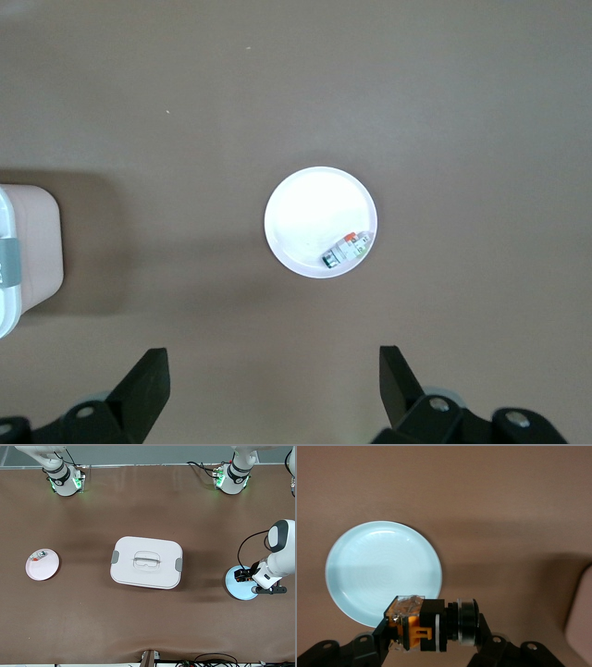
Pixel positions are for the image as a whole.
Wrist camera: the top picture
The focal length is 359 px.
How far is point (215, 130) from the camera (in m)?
0.591
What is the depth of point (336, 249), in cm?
59.1
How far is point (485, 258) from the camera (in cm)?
60.6
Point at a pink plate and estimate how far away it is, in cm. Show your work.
Position in the image: (305, 222)
Edges: (264, 222), (377, 222)
Size in pixels = 377 - 264 = 113 px
True size ≈ 18.7 cm
Distance = focal length * true size / size in pixels = 359 * 18.7 / 113 = 59.4 cm
